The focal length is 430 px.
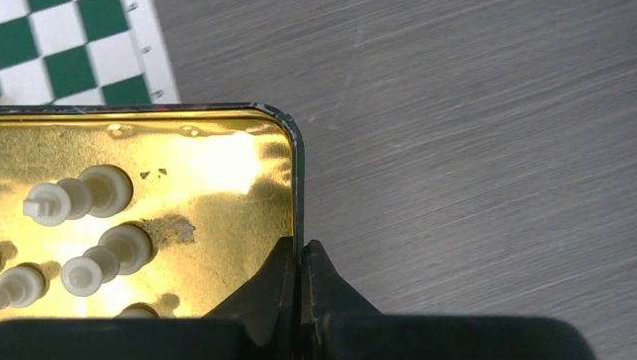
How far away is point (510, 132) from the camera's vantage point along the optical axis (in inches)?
13.37

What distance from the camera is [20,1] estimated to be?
33.4 cm

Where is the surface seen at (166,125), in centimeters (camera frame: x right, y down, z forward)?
(-5.7, -2.0, 15.7)

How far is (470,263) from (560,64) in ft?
0.57

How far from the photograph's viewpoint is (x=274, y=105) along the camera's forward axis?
0.33 metres

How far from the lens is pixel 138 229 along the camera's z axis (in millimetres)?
159

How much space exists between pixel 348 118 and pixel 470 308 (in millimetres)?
172

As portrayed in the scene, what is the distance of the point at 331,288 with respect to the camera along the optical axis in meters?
0.09

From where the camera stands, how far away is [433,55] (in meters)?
0.34

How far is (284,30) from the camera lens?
341 mm

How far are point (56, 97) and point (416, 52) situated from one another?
0.932ft

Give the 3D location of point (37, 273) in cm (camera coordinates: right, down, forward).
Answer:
(-10.9, 3.6, 15.9)

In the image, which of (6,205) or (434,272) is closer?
(6,205)

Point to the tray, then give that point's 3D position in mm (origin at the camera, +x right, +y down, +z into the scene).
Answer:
(218, 162), at (-37, -7, 159)

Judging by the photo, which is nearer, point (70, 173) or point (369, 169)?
point (70, 173)

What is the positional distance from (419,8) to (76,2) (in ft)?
0.90

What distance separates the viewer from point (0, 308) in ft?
0.51
